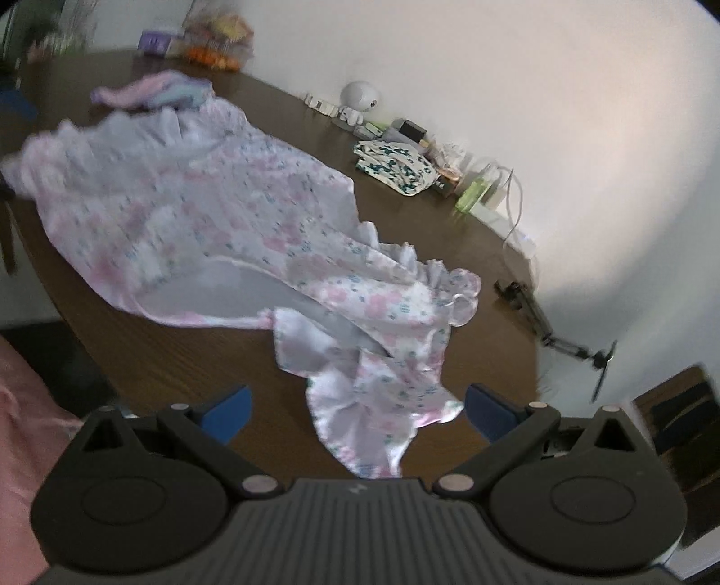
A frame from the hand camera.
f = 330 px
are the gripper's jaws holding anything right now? no, there's nothing held between them.
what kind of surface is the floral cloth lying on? it's lying on a dark brown table next to a white wall.
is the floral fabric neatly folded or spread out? spread out and rumpled
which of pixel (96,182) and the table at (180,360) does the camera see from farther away Probably pixel (96,182).
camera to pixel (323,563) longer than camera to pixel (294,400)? No.
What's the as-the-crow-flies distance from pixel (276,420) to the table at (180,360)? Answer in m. Best guess: 0.073 m.
